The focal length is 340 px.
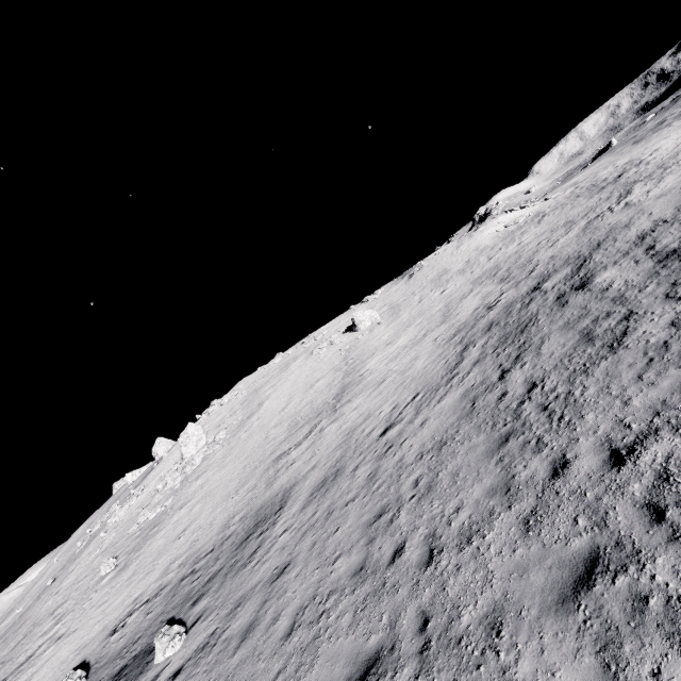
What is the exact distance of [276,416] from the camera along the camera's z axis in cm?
3183

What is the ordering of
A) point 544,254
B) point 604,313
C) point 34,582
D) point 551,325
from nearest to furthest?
point 604,313
point 551,325
point 544,254
point 34,582

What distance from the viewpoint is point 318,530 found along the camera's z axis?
11734 mm

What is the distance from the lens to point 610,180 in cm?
3091

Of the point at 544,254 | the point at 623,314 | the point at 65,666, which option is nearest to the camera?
the point at 623,314

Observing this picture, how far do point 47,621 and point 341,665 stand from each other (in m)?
32.3

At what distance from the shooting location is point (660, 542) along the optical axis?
15.1 feet

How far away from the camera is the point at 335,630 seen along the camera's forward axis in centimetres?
732

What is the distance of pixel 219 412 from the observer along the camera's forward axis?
45.0 meters

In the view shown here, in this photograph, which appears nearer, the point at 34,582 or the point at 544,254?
the point at 544,254

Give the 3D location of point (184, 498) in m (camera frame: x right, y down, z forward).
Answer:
(-12.97, 13.15, 28.33)

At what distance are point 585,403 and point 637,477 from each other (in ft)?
8.63

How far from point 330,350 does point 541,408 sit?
31978 millimetres

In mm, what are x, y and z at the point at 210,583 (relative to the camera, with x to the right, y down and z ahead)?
(-5410, 10092, 14133)

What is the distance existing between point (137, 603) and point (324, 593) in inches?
603

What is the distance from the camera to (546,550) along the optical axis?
5.61 m

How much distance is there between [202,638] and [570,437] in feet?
40.8

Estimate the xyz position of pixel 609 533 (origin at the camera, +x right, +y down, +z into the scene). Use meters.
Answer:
(4.07, 2.93, 5.16)

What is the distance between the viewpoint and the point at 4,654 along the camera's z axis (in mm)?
25875

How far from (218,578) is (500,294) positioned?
2134cm

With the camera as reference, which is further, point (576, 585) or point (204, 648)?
point (204, 648)

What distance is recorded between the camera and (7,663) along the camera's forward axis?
23.3 m

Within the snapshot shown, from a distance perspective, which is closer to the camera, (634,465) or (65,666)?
(634,465)
